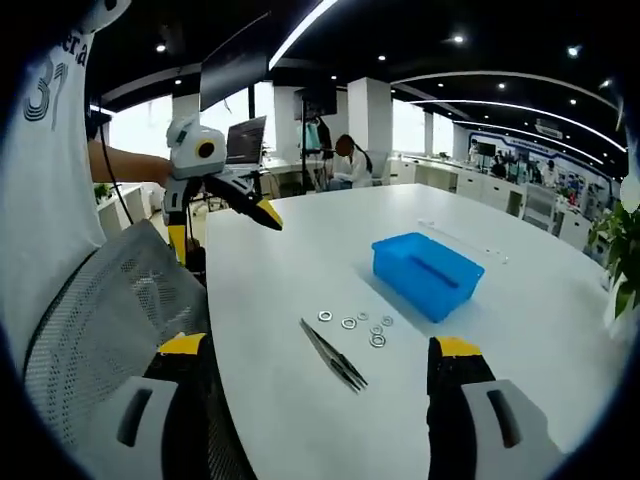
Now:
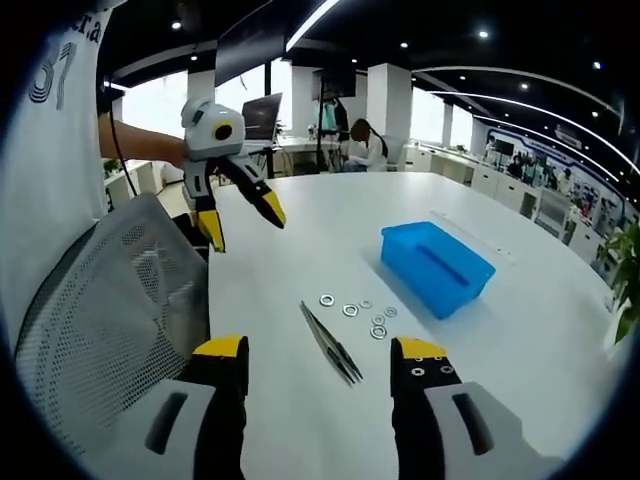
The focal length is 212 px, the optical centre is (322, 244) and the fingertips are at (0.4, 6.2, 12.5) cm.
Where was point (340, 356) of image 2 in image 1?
[344, 366]
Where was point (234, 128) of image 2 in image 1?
[216, 146]
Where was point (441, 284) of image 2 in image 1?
[433, 290]
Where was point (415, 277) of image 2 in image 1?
[408, 286]
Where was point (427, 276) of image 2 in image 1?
[419, 283]
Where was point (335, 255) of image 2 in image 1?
[329, 272]
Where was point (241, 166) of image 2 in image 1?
[229, 181]
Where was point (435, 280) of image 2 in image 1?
[427, 286]
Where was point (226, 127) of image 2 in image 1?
[208, 145]
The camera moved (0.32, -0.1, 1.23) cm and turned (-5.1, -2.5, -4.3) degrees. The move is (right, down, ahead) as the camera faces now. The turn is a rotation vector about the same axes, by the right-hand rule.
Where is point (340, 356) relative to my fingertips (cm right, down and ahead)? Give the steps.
Same point in image 1: (344, 366)
Lens distortion: too large to triangulate
Estimated depth ≈ 19.6 cm
Right of the camera ≈ 1.9 cm
Down from the camera ≈ 11.5 cm
From the fingertips = (right, down, depth) - fingertips = (1.9, 11.5, 19.6) - (0.4, 6.2, 12.5) = (1.5, 5.3, 7.1) cm
Between the fingers? no
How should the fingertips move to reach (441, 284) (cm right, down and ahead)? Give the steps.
Same point in image 1: (433, 290)
Lens distortion: too large to triangulate
Estimated depth ≈ 22.4 cm
Right of the camera ≈ 14.4 cm
Down from the camera ≈ 4.8 cm
From the fingertips = (right, down, depth) - fingertips = (14.4, 4.8, 22.4) - (0.4, 6.2, 12.5) = (14.0, -1.4, 9.9) cm
Between the fingers? no
